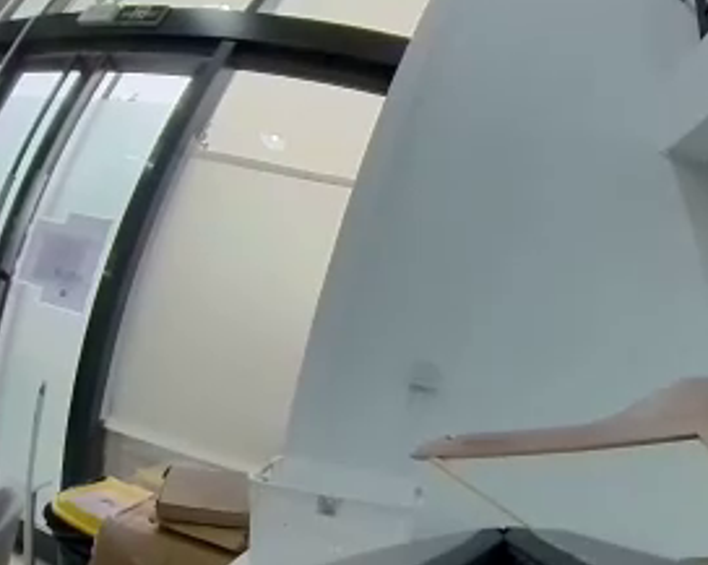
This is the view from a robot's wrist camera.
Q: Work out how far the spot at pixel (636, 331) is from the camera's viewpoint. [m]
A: 1.15
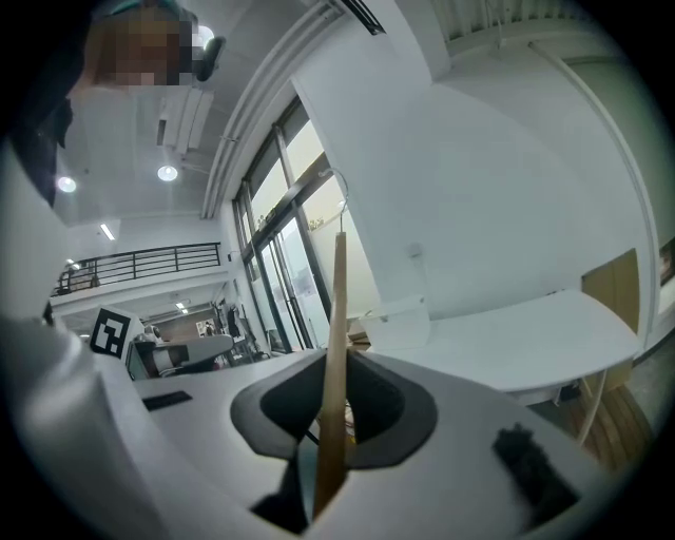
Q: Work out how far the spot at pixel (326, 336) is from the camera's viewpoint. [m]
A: 2.39
